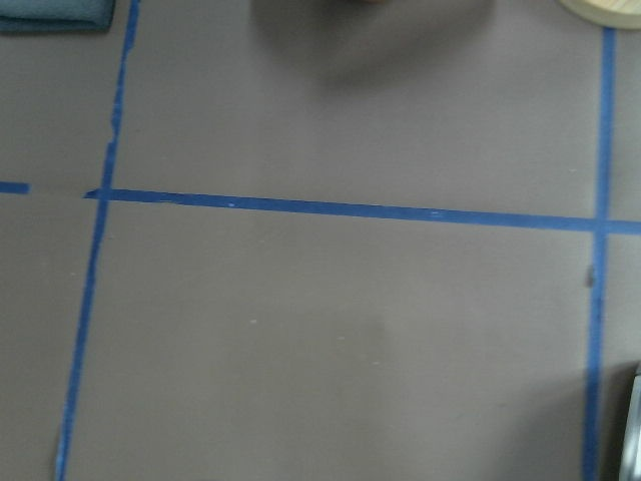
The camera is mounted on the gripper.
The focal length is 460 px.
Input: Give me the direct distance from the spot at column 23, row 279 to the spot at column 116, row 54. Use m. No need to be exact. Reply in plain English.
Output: Around 0.21 meters, point to point.
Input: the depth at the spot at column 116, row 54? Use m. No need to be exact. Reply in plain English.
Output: 0.41 meters.
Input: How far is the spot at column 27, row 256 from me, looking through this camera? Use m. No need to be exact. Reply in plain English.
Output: I'd say 0.40 meters.
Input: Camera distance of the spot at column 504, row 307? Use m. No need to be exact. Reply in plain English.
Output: The spot at column 504, row 307 sits about 0.35 meters away.
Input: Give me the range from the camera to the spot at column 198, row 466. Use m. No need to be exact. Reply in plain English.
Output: Close to 0.36 meters.
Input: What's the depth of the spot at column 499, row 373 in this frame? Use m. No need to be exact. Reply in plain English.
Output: Approximately 0.34 meters.
